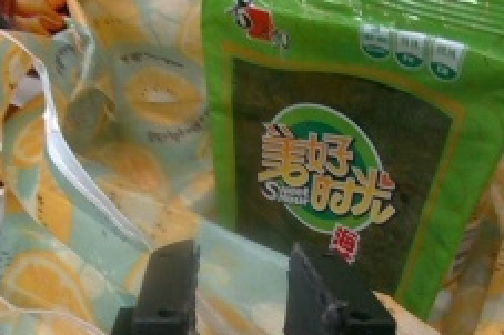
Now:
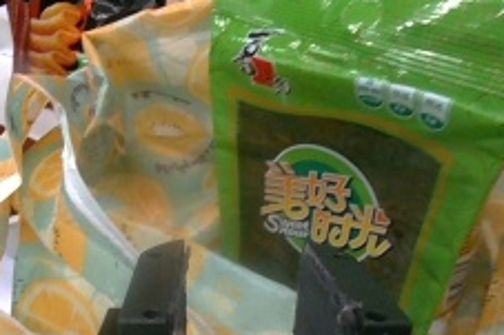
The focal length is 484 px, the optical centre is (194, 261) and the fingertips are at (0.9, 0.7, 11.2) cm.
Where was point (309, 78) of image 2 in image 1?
[309, 28]
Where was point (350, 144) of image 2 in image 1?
[353, 101]
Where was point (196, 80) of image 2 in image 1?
[188, 40]
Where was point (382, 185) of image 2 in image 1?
[387, 145]
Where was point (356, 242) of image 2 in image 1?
[359, 209]
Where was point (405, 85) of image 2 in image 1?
[414, 31]
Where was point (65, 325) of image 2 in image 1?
[53, 299]
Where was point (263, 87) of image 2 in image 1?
[259, 41]
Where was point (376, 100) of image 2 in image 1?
[382, 50]
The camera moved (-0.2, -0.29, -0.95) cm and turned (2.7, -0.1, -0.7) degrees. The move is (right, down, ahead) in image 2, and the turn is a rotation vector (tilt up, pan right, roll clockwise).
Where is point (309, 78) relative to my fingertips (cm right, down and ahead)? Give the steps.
In image 1: (309, 28)
Lens distortion: small
With the camera's turn undone = (309, 28) rotated by (-2.7, 0.1, 0.7) degrees = (310, 57)
Parallax in y = 57 - 78 = -21 px
Pixels from centre = 57 - 261 = -204 px
Depth = (focal length × move down - pixels from centre × move ahead) / parallax = (484 × (-0.29) - (-204) × (-0.95)) / (-21) = (-140.36 - 193.8) / (-21) = -334.16 / (-21) = 15.9 cm
Right of the camera = (x - centre x) × depth / focal length = (309 - 194) × 15.9 / 484 = 3.8 cm
Down from the camera = (y - centre y) × depth / focal length = (78 - 261) × 15.9 / 484 = -6.0 cm
From the fingertips = (right, down, depth) - fingertips = (3.8, -6.0, 15.9) - (0.9, 0.7, 11.2) = (2.9, -6.7, 4.7) cm
Between the fingers? no
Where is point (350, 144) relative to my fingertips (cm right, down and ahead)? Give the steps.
In image 1: (353, 101)
Lens distortion: small
With the camera's turn undone = (353, 101) rotated by (-2.7, 0.1, 0.7) degrees = (353, 128)
Parallax in y = 128 - 144 = -16 px
Pixels from centre = 128 - 261 = -133 px
Depth = (focal length × move down - pixels from centre × move ahead) / parallax = (484 × (-0.29) - (-133) × (-0.95)) / (-16) = (-140.36 - 126.35) / (-16) = -266.71 / (-16) = 16.7 cm
Right of the camera = (x - centre x) × depth / focal length = (350 - 194) × 16.7 / 484 = 5.4 cm
Down from the camera = (y - centre y) × depth / focal length = (144 - 261) × 16.7 / 484 = -4.0 cm
From the fingertips = (right, down, depth) - fingertips = (5.4, -4.0, 16.7) - (0.9, 0.7, 11.2) = (4.5, -4.7, 5.5) cm
Between the fingers? no
